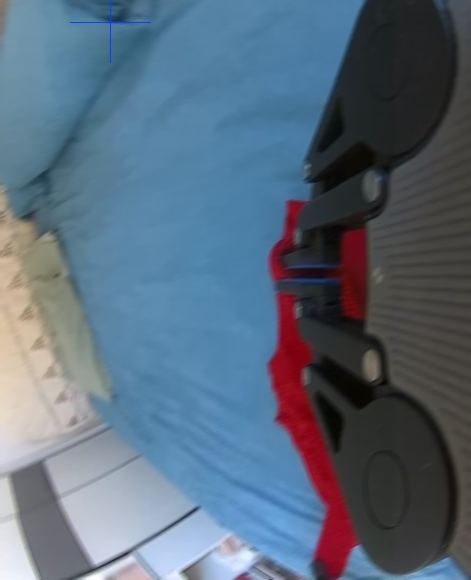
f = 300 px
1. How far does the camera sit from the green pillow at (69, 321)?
Approx. 97.5 centimeters.
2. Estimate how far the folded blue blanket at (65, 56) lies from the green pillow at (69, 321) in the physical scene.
Approx. 89.5 centimeters.
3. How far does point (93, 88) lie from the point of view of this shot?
Approx. 40.7 centimeters.
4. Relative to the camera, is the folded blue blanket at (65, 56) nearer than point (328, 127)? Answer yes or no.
No.
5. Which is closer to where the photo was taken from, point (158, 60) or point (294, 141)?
Point (294, 141).
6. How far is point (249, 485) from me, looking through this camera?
Approx. 56.8 centimeters.
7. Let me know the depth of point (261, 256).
Approx. 36.1 centimeters.
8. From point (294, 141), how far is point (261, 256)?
Approx. 14.2 centimeters.
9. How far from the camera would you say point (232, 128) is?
Approx. 32.2 centimeters.
